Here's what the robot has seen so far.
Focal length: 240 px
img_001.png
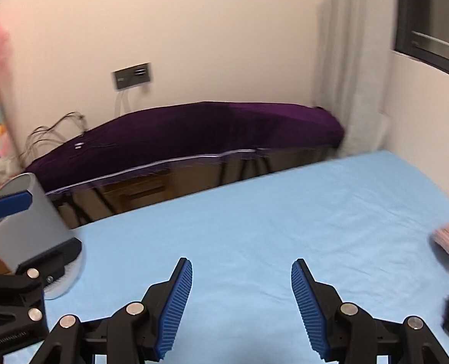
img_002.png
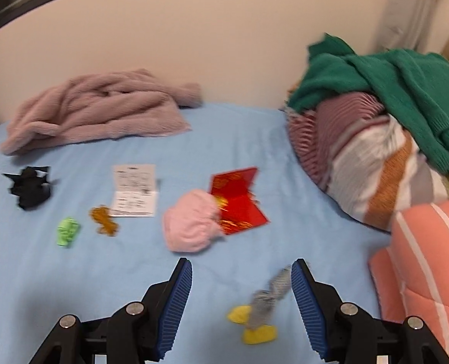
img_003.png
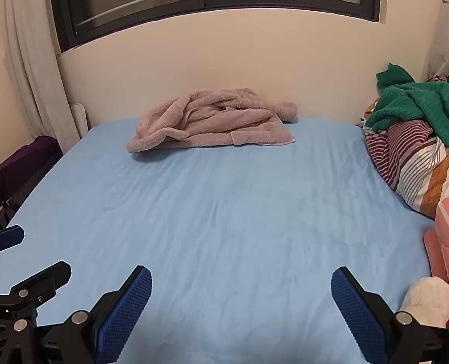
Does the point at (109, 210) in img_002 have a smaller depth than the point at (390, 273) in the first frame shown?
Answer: yes
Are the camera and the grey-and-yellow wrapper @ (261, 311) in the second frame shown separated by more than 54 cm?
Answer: no
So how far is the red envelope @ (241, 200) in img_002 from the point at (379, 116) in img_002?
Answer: approx. 31.4 cm
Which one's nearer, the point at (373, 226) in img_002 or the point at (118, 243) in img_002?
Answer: the point at (118, 243) in img_002
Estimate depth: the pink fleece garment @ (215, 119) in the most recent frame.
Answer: approx. 83.6 cm
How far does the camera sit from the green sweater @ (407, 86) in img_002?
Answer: approx. 34.3 cm
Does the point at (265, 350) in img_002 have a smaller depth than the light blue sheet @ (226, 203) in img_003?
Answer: yes
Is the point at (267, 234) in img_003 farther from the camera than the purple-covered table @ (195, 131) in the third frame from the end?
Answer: no
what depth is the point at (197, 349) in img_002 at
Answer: approx. 24.5 cm
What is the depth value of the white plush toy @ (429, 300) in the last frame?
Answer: approx. 25.2 cm
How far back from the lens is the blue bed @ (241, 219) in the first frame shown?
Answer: approx. 67.9 cm
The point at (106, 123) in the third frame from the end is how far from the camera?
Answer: approx. 97.5 cm
